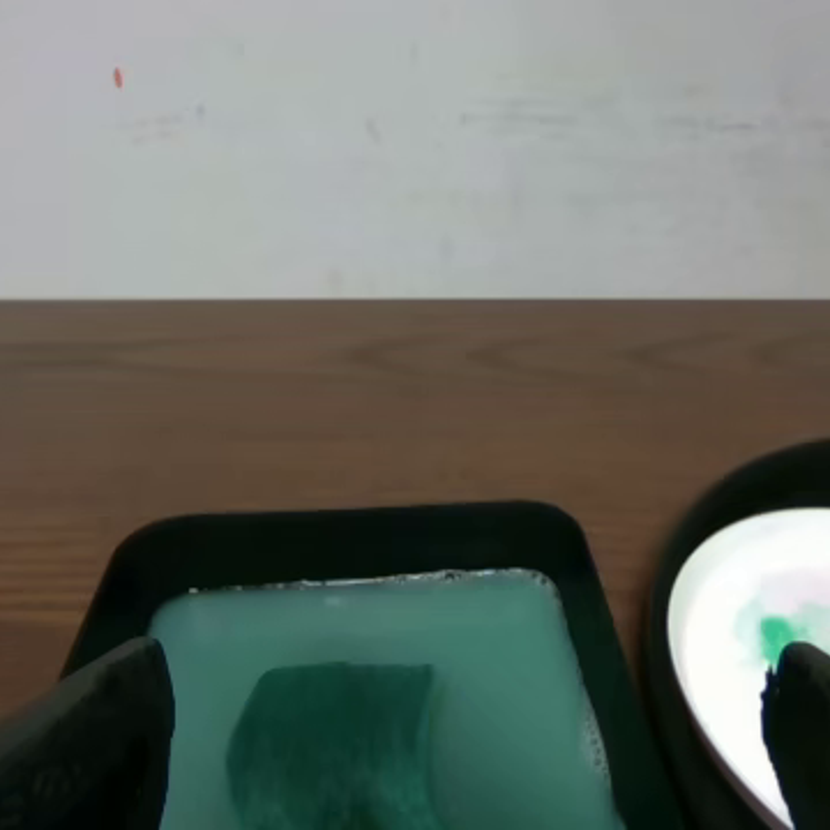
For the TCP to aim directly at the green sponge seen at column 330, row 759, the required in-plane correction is 4.3 cm to the left and 12.7 cm down.
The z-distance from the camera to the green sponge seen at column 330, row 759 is 23.3 cm.
